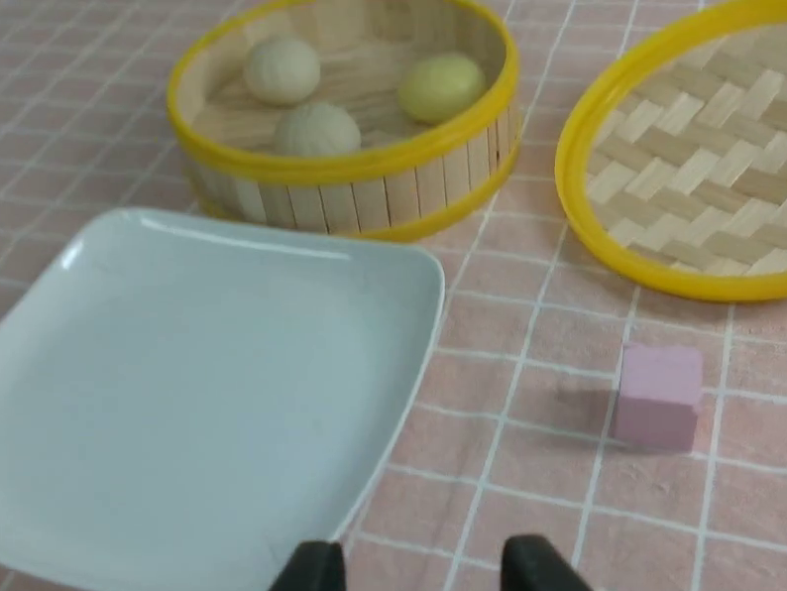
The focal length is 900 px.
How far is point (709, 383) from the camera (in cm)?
43.8
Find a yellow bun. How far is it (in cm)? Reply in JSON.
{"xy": [445, 80], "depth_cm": 55.5}
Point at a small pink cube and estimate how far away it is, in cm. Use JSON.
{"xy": [661, 380], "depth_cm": 40.0}
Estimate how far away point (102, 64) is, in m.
0.764
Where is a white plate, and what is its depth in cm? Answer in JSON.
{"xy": [154, 434], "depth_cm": 45.8}
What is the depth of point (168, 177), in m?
0.626
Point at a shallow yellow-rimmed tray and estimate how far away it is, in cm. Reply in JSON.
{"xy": [775, 147], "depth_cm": 51.9}
